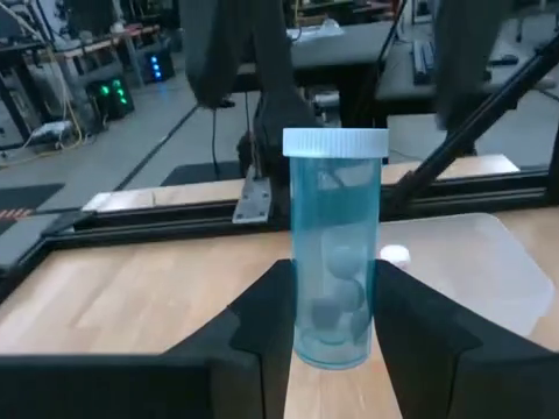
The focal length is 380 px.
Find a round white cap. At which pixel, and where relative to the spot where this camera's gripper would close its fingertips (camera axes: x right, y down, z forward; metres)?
(335, 143), offset (-0.003, -0.035, -0.022)

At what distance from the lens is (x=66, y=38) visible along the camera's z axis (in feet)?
14.55

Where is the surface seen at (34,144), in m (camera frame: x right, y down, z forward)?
(-2.473, -0.653, 3.927)

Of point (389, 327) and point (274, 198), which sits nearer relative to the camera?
point (389, 327)

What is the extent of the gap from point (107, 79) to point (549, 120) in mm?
4530

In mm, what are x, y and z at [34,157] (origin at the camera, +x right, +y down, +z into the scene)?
(-2396, -507, 3804)

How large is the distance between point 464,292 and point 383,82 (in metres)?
0.60

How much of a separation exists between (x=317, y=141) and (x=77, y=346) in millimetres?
408

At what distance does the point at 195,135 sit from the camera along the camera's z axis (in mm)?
3690

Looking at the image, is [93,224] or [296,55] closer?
[93,224]

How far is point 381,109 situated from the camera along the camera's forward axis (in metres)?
0.82

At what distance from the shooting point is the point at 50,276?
51.2cm

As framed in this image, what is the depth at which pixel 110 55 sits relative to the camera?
5.36 m

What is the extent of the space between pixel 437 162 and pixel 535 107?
9.801 feet

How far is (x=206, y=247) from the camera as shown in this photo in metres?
0.52

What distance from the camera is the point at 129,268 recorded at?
1.651ft

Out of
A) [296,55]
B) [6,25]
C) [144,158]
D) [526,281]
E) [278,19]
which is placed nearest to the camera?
[526,281]

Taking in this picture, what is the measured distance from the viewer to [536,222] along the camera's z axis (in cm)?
45.1
